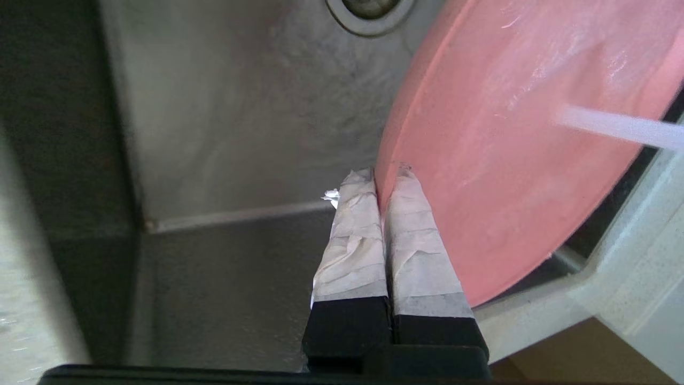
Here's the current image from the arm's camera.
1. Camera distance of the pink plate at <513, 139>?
16.8 centimetres
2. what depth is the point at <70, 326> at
15.6 centimetres
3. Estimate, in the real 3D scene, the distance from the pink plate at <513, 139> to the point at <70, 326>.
22.2 centimetres
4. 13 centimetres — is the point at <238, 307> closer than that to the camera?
nope
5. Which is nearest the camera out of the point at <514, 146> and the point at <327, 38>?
the point at <514, 146>
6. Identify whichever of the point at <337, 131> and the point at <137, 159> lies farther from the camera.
the point at <337, 131>
